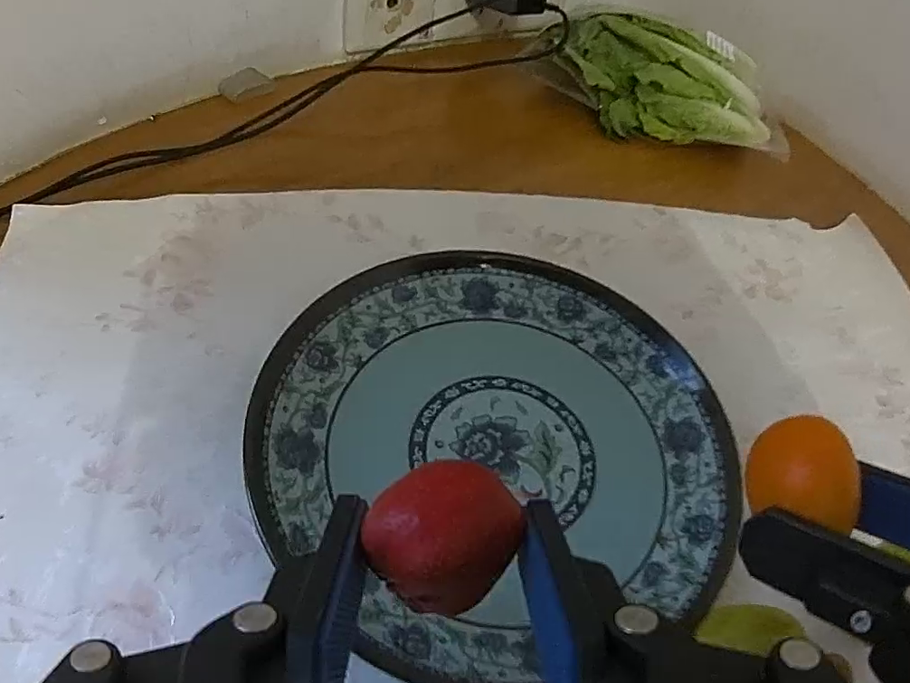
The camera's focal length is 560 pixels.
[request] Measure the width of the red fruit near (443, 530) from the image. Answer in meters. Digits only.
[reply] 0.030
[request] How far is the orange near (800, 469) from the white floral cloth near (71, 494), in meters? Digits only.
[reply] 0.223
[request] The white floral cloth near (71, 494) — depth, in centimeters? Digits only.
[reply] 16.4
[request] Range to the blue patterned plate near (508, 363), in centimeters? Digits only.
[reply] 21.8
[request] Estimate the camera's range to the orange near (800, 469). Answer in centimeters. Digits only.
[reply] 11.0
